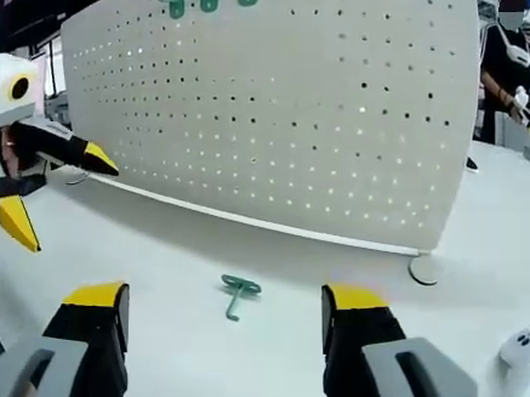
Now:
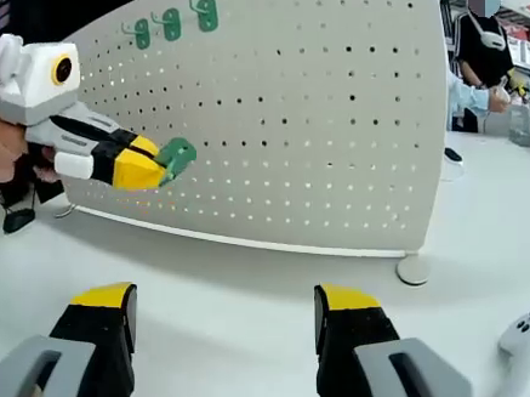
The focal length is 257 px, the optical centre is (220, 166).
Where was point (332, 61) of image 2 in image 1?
[370, 50]
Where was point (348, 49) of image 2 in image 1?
[387, 41]
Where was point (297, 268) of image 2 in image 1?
[312, 256]
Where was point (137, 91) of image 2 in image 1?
[166, 61]
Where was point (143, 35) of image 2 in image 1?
[178, 4]
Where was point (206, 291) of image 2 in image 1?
[220, 271]
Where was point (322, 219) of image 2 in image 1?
[343, 207]
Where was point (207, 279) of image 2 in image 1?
[222, 258]
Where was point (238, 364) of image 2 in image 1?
[248, 348]
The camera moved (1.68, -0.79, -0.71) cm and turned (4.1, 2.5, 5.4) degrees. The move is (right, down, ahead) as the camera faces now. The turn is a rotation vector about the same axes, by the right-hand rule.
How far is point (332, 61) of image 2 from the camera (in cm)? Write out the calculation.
In image 1: (370, 50)
Lens distortion: too large to triangulate
Estimated depth ≈ 23.4 cm
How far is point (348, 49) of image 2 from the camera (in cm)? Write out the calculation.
In image 1: (387, 41)
Lens distortion: too large to triangulate
Estimated depth ≈ 22.3 cm
